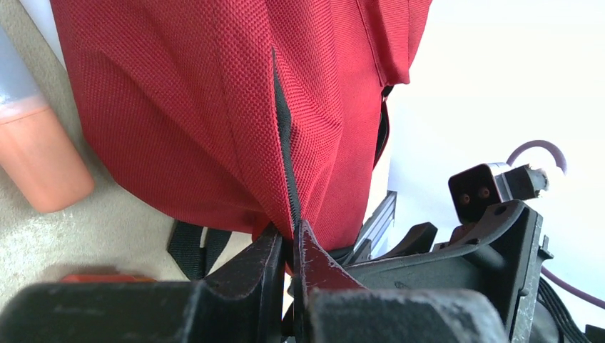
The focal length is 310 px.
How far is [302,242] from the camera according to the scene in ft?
0.350

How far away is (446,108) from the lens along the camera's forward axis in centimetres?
64.0

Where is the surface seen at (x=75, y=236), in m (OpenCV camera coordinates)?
(-0.115, 0.032, 0.152)

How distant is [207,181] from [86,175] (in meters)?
0.056

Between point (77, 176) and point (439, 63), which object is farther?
point (439, 63)

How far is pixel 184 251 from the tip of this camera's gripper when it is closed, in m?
0.104

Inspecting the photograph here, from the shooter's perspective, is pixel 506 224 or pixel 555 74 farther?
pixel 555 74

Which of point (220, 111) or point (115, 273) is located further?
point (115, 273)

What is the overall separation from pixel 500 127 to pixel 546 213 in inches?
7.72

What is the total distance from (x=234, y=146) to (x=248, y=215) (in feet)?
0.188

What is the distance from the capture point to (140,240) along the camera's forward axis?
0.603 ft

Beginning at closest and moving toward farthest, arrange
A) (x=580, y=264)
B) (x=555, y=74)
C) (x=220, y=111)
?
1. (x=220, y=111)
2. (x=555, y=74)
3. (x=580, y=264)

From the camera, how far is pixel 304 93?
12.4 centimetres

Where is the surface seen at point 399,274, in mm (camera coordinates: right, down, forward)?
(45, 49, 147)

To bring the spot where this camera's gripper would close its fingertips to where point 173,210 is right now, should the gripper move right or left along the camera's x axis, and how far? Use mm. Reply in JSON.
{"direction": "left", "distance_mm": 61}

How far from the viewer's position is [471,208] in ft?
0.783

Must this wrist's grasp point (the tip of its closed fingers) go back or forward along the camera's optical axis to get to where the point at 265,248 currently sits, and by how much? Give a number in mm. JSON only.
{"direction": "back", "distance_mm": 47}

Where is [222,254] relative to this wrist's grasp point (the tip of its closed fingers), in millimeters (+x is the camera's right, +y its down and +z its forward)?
(-61, 41, 100)

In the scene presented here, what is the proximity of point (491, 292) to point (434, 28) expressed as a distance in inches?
23.12

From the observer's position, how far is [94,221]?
15.8 cm

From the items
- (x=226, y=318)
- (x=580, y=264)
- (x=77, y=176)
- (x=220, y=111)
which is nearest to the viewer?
(x=226, y=318)

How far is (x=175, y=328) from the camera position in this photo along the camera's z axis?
0.030m

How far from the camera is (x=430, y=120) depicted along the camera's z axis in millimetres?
665

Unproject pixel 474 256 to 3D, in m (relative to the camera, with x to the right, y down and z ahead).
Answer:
(0.087, 0.044, 0.158)

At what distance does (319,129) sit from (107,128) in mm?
89

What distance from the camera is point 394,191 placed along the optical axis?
0.764m

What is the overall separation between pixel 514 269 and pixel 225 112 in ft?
0.529
